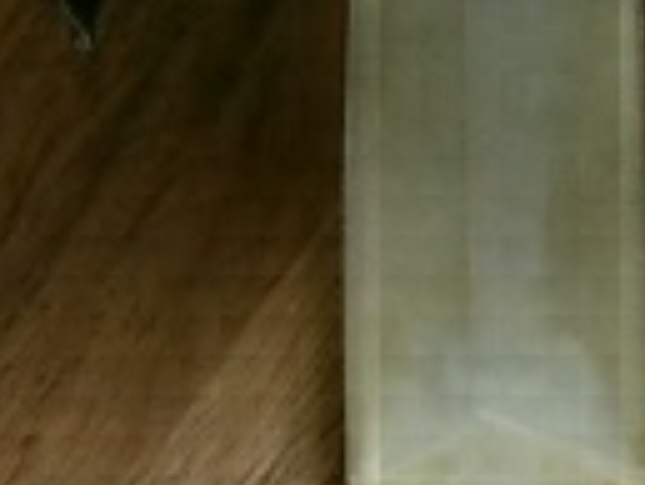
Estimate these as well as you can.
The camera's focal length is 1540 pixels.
1. I'm checking: the point at <322, 17> further than 13 centimeters from the camera? Return a boolean.
true
2. How far is the point at <587, 282> away from the butter at <497, 182>?
roughly 1.4 centimeters
3. Where along the depth axis is the butter at <497, 182>, counting from the camera?
I'd say 16.6 centimeters.
4. In terms of distance from the camera, does the point at <232, 127> exceed the point at <587, 282>? Return a boolean.
true
